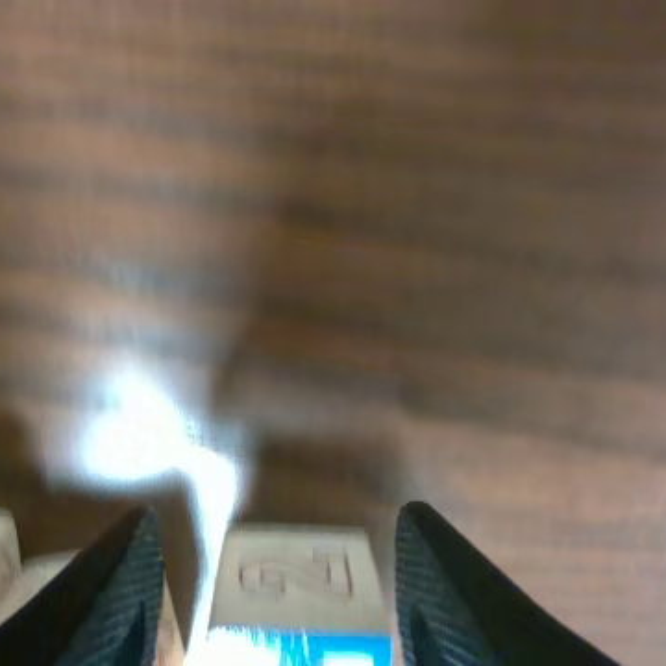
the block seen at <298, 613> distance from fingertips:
0.4 in.
